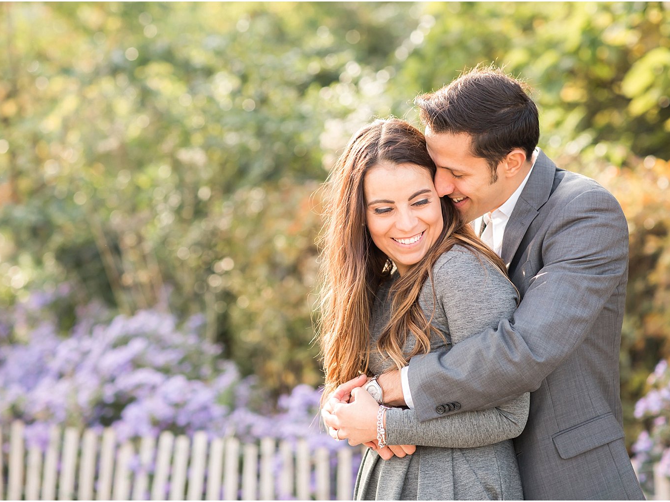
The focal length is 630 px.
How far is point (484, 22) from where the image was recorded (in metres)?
5.96

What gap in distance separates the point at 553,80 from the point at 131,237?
4407mm

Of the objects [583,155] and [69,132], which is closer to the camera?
[583,155]

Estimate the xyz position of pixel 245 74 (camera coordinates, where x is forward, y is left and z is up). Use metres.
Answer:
(6.47, 0.92, 1.81)

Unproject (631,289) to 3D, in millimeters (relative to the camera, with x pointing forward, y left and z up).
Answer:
(4174, -1942, -254)

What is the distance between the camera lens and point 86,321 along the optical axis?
6.62 m

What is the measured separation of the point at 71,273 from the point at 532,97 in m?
6.48

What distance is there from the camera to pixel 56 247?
24.0ft

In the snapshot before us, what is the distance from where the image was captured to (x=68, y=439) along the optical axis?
13.1ft

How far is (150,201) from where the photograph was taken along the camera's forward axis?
21.7ft

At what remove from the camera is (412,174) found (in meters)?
1.92

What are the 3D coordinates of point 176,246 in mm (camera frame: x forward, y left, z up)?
(6300, 1581, 42)

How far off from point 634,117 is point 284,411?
3.87 metres

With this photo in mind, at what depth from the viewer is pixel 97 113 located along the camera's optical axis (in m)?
6.69

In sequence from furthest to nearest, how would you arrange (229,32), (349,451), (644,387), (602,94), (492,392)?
(229,32) > (602,94) > (644,387) > (349,451) > (492,392)

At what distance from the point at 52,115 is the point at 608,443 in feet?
22.9

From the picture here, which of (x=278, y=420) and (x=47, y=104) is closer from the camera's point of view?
(x=278, y=420)

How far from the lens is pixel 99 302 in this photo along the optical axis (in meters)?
7.18

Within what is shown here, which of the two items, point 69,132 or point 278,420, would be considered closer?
point 278,420

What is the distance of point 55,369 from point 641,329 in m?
4.24

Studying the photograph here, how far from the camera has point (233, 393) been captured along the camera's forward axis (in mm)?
4643

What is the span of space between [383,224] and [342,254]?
0.20 metres

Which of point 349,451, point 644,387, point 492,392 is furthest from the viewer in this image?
point 644,387
